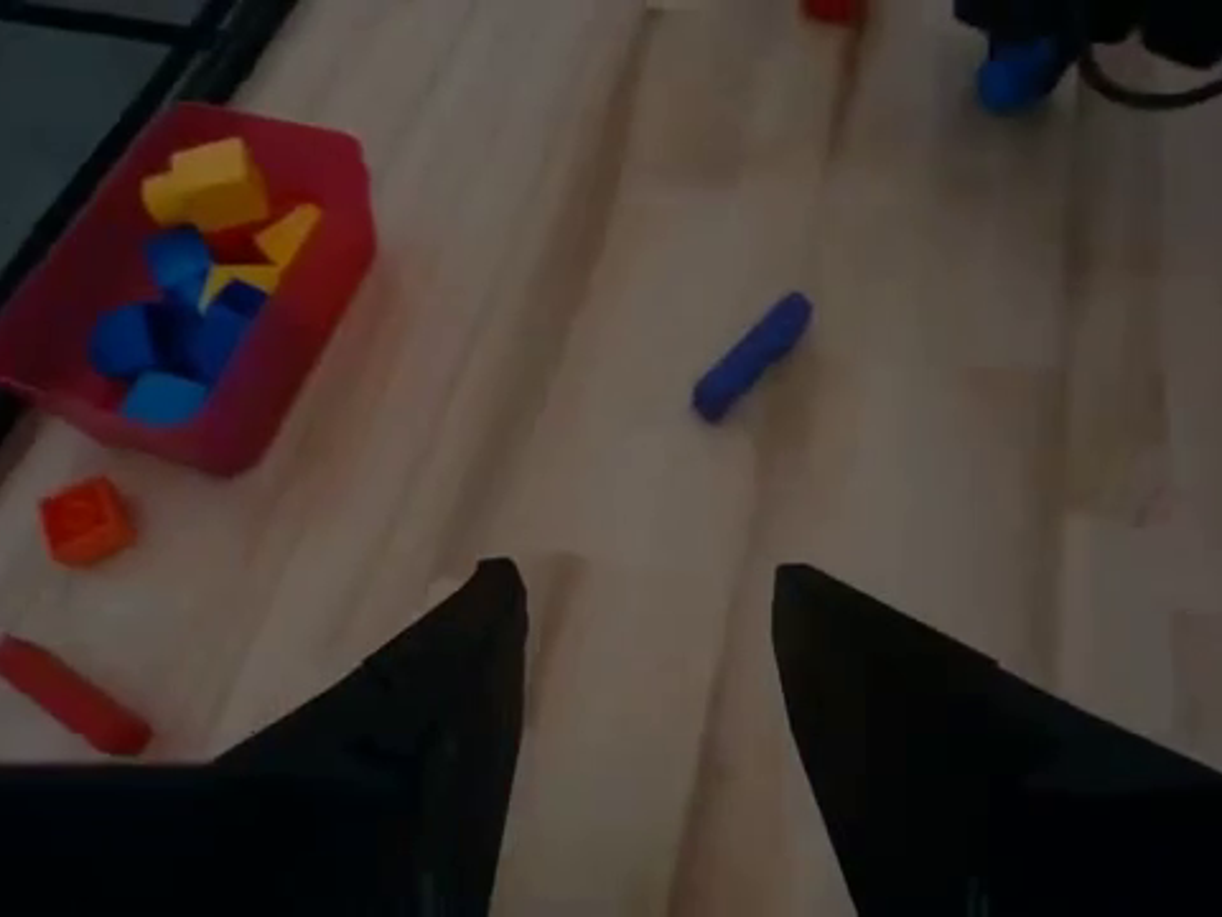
Making a two-panel strip of the orange square brick near (x=85, y=510) and the blue block near (x=775, y=332) arranged as they are in the photo, which panel goes on the left, the blue block near (x=775, y=332) or the orange square brick near (x=85, y=510)?
=> the orange square brick
Always grabbing the leftmost remaining item in view, which of the orange square brick near (x=85, y=510) or the blue block near (x=775, y=332) gets picked second?
=> the blue block
